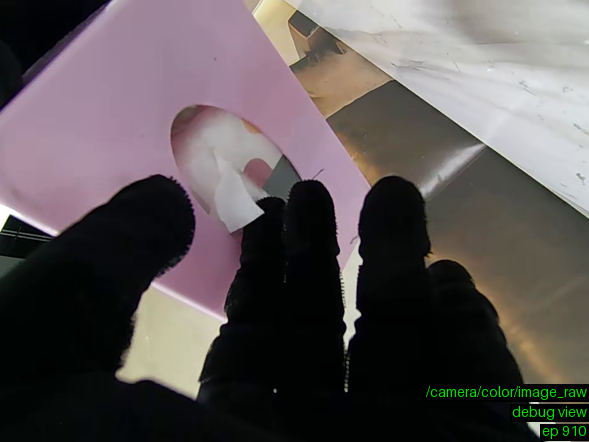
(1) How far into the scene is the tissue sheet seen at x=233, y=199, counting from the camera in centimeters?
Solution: 14.2 centimetres
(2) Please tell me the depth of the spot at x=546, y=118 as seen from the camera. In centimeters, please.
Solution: 25.4 centimetres
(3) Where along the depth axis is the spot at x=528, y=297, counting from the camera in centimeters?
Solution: 38.7 centimetres
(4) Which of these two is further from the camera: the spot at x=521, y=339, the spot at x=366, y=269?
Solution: the spot at x=521, y=339
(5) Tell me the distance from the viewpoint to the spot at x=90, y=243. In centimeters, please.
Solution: 6.9 centimetres
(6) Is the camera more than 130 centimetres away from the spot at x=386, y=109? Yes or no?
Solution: no
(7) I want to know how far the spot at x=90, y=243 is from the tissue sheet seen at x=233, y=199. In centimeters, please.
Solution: 7.6 centimetres
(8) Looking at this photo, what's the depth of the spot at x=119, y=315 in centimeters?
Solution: 6.8 centimetres
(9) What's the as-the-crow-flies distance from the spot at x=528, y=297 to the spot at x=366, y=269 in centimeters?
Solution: 39.9 centimetres
